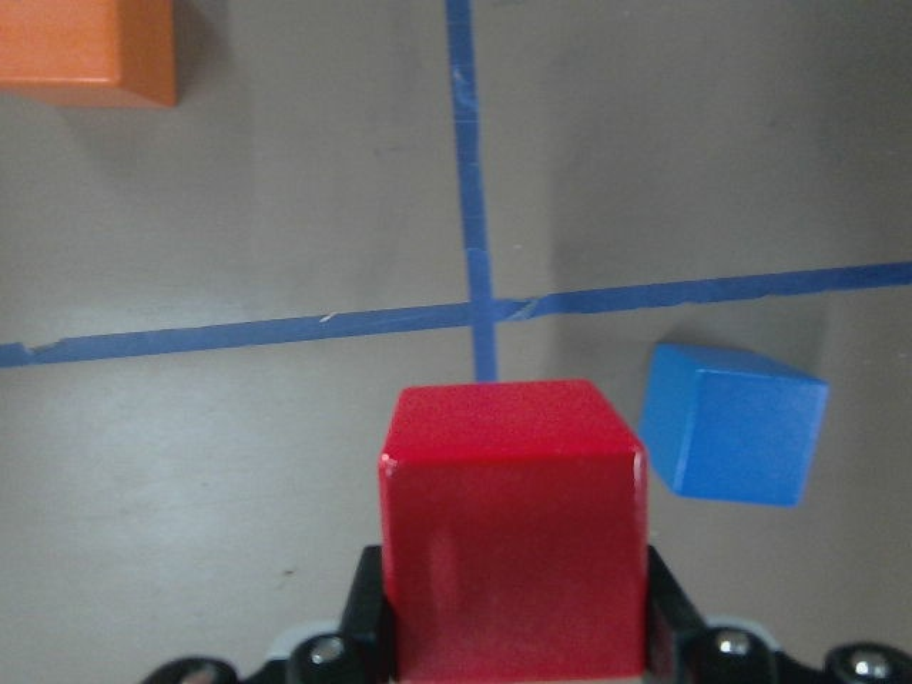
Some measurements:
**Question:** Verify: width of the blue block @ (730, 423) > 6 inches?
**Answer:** no

